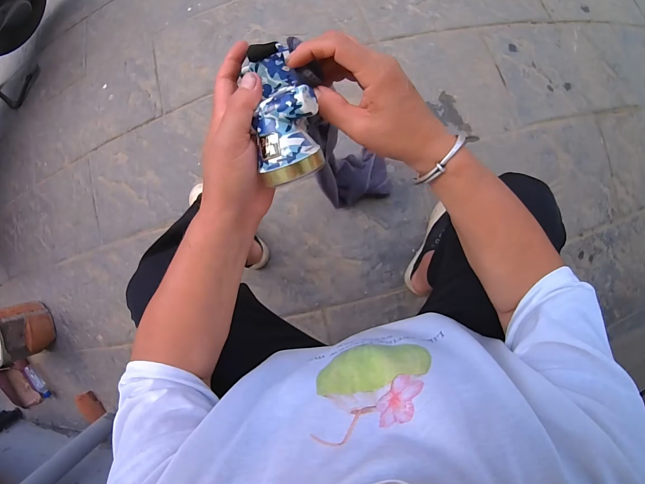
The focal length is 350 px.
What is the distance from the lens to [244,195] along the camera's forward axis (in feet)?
0.822

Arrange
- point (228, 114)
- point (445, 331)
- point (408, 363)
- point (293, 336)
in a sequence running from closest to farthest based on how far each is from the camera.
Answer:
point (228, 114) < point (408, 363) < point (445, 331) < point (293, 336)

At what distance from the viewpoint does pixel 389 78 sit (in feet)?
0.713

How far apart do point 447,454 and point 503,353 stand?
0.367 ft

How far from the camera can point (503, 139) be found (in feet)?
2.438

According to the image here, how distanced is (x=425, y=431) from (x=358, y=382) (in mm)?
85

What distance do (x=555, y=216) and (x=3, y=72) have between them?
1.881 m

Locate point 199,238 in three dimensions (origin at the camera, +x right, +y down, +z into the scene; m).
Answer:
(-0.097, -0.003, 0.261)

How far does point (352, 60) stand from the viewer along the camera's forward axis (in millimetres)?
214

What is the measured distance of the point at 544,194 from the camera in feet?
1.202

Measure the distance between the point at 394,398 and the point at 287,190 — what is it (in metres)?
0.600

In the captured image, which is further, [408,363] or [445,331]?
[445,331]

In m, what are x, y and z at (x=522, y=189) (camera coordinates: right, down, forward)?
(0.248, -0.063, 0.372)

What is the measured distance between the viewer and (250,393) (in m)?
0.300

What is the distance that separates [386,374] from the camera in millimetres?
284

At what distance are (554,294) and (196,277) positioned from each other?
0.316 m

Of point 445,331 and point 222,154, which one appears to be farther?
point 445,331

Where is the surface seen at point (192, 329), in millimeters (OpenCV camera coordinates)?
(-117, 80, 292)

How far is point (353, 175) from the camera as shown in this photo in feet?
2.386

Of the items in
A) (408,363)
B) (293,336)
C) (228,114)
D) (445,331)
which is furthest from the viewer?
(293,336)

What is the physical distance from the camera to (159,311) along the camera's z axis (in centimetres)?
28.7

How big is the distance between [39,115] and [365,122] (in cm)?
125.9
